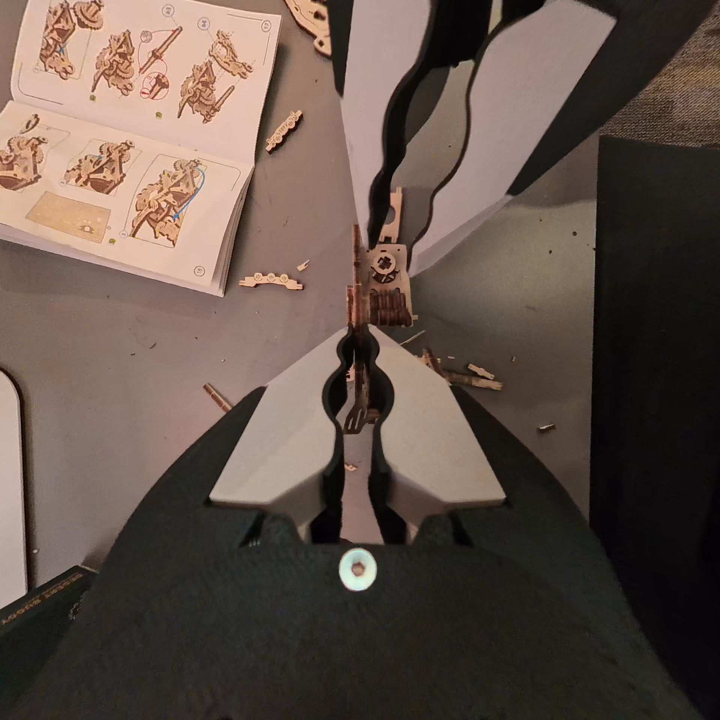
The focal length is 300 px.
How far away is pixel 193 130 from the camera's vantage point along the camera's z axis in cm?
19.5

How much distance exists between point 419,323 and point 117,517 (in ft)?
0.817

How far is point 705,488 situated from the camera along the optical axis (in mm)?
203

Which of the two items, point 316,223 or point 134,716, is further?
point 316,223

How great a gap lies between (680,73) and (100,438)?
1.491m

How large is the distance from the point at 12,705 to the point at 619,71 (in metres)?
0.372

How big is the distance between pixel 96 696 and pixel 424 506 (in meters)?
0.055

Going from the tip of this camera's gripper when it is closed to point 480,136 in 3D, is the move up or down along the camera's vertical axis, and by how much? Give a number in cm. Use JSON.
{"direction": "up", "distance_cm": 5.3}

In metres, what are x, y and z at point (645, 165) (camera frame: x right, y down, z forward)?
(0.213, -0.145, 0.226)

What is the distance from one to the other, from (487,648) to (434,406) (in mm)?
53

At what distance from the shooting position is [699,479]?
0.203 m

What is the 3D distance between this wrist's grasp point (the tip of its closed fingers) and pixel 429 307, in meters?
0.070

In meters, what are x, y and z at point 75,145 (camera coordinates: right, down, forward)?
(-0.182, -0.137, 0.193)

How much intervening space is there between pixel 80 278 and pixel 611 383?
1.210 feet

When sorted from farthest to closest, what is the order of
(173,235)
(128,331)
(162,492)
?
(128,331) → (173,235) → (162,492)

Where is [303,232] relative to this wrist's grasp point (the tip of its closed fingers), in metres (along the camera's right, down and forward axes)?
(-0.037, -0.069, 0.049)

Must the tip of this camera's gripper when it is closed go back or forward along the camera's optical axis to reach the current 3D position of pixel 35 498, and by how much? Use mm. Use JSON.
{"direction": "forward", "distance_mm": 60}

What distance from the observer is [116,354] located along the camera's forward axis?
207 mm

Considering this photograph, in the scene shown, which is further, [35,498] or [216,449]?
[35,498]

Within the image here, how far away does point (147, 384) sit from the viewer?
20.7cm

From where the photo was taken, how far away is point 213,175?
7.61 inches

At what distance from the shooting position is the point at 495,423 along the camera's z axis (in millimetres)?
82

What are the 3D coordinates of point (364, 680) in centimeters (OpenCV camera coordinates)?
(0.1, 4.1, 3.9)

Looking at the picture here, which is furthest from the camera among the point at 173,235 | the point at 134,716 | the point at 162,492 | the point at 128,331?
the point at 128,331

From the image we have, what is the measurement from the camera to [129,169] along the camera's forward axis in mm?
190

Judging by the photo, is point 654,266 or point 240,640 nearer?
point 240,640

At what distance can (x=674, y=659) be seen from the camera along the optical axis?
0.698 ft
